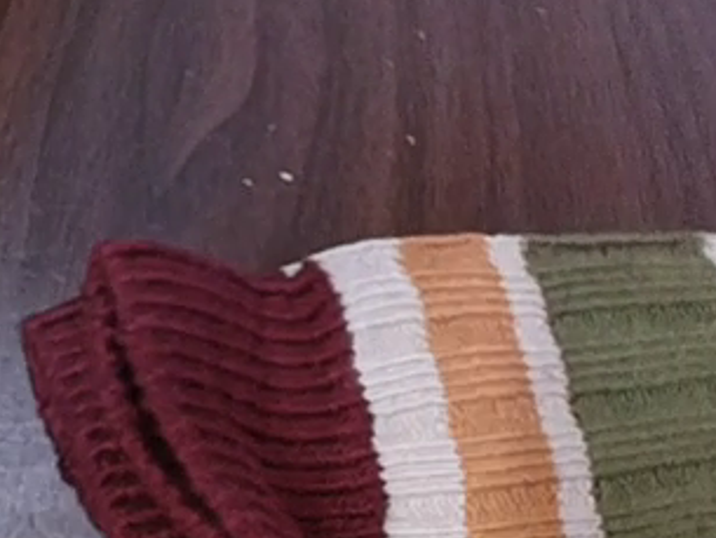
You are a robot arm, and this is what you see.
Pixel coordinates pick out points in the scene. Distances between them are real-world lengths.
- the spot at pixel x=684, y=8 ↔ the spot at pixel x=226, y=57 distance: 11cm
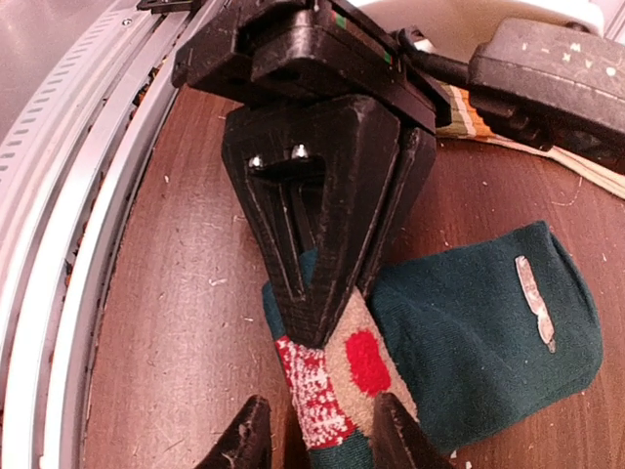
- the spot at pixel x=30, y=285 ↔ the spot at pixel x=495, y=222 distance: 25cm
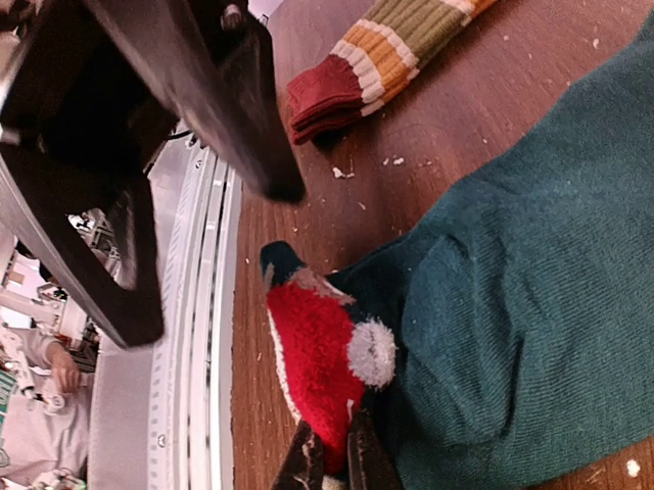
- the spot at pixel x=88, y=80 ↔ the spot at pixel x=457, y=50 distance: 14cm
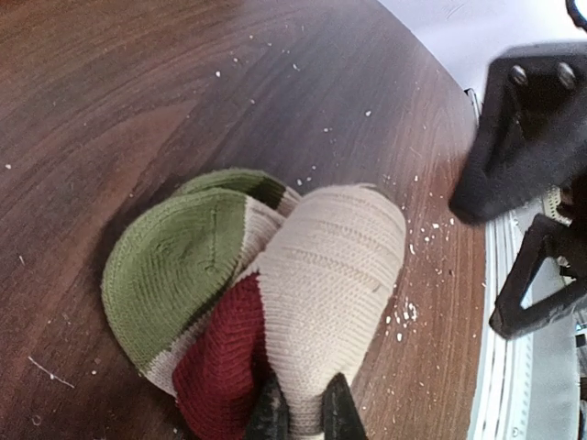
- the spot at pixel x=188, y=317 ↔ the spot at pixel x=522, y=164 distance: 11cm
